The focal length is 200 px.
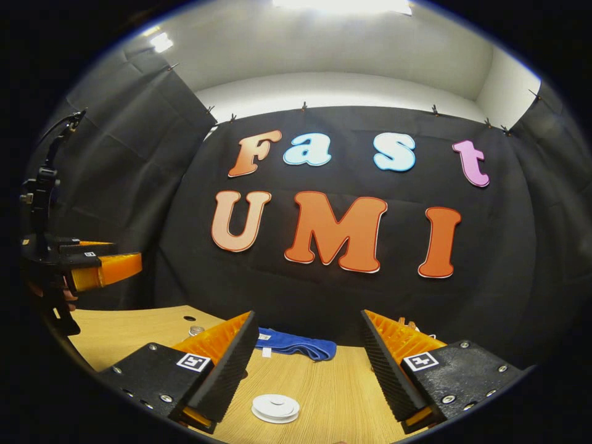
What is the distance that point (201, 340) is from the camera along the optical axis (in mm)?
89

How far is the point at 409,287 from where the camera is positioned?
21.59 inches

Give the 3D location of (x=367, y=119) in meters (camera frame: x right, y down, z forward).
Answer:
(0.387, -0.654, 0.908)

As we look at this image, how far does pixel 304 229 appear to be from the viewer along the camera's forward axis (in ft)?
2.388

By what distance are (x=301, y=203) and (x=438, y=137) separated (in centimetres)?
83.1

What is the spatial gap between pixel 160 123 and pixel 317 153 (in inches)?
40.41

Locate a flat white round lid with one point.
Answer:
(275,409)

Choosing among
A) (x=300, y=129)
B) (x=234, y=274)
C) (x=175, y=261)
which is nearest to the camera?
(x=234, y=274)

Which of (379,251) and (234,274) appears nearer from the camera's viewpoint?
(379,251)

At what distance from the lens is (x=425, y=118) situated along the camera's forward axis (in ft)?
2.672

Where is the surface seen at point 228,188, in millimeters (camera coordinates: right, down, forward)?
(-341, -192, 934)

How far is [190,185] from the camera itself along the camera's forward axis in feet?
3.368

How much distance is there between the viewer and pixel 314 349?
0.512 meters

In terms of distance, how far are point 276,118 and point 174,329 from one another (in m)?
1.364

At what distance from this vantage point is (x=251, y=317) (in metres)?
0.131

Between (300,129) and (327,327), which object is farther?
(300,129)

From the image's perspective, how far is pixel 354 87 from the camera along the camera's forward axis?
112.1cm

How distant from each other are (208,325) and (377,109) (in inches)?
60.20
